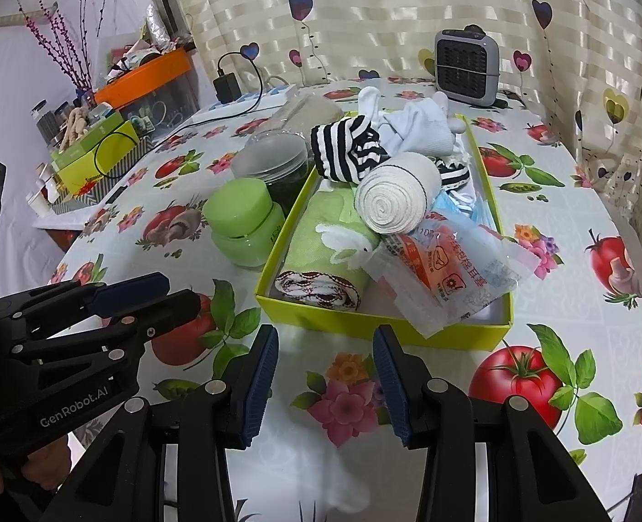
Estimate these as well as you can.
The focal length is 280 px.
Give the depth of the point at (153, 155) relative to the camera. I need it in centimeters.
50.8 cm.
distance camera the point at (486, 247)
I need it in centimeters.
13.7 cm.
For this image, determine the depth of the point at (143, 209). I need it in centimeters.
35.3 cm.
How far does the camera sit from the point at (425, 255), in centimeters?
14.0 cm.
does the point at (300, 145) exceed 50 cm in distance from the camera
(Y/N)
N.
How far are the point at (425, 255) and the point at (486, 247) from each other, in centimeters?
3.8 cm.
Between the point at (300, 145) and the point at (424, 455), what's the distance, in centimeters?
24.2 cm.
